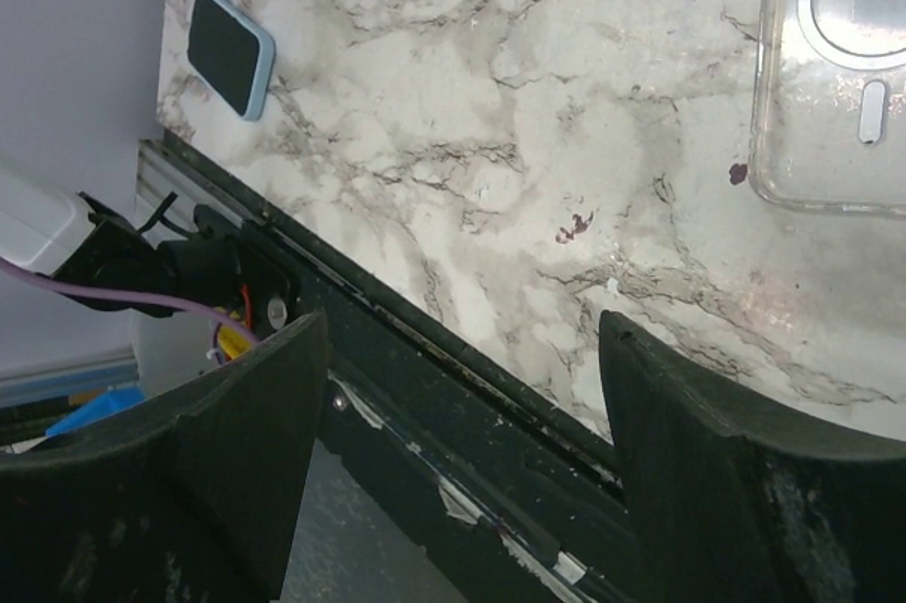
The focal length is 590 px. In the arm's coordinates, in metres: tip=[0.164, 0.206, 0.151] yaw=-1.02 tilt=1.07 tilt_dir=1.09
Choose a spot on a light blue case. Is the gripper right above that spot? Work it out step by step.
Light blue case: at (267, 48)
Where the gripper would land: (696, 285)
Offset right in the picture ≈ -0.347 m
Offset up in the picture ≈ 0.179 m
Picture right, in the arm's axes = (cos(yaw), sin(yaw)) = (cos(-1.02), sin(-1.02)) = (0.523, -0.852)
Picture up, in the arm's axes = (-sin(yaw), cos(yaw)) = (0.852, 0.523)
Move = offset right * picture right + offset up * picture up = -0.347 * (0.523, -0.852) + 0.179 * (0.852, 0.523) = (-0.029, 0.389) m
New position = tip + move = (0.164, 0.206) + (-0.029, 0.389) = (0.135, 0.595) m
Distance to move = sqrt((-0.029)^2 + 0.389^2) = 0.390 m
Lined up (within 0.02 m)? 0.390 >= 0.02, so no
